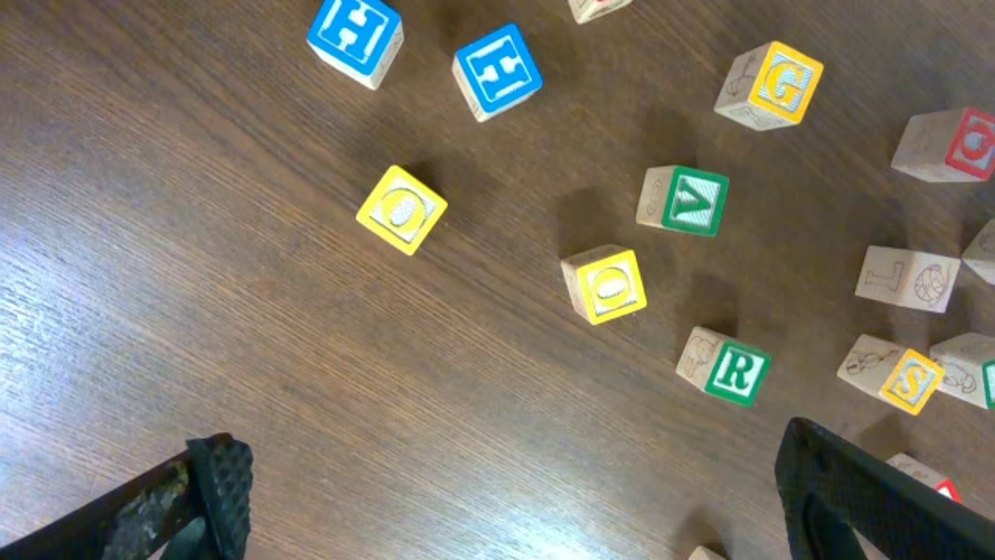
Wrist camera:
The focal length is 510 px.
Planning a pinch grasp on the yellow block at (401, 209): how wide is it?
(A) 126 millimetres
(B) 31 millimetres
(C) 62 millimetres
(B) 31 millimetres

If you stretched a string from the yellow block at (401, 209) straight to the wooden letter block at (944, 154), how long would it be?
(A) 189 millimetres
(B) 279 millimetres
(B) 279 millimetres

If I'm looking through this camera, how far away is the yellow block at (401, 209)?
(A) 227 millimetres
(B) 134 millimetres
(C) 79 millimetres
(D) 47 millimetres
(A) 227 millimetres

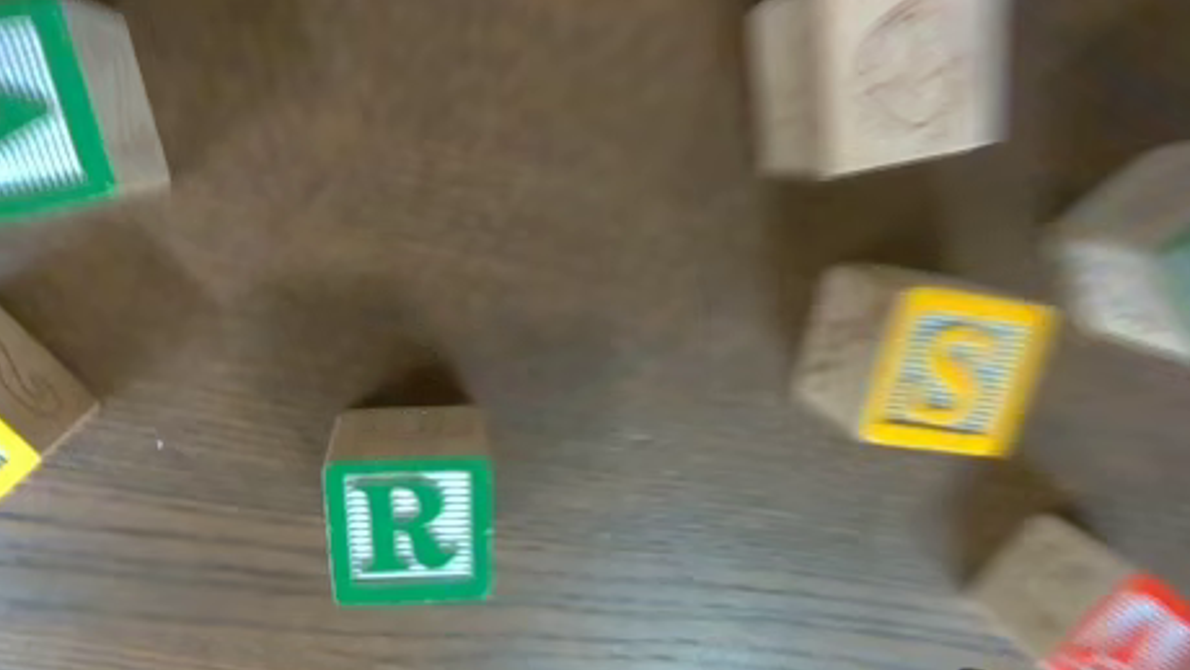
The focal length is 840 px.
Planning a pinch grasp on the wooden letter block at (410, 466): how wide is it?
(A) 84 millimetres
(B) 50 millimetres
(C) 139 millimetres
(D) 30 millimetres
(D) 30 millimetres

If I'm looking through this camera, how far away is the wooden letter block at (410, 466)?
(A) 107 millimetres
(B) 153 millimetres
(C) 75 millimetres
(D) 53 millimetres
(B) 153 millimetres

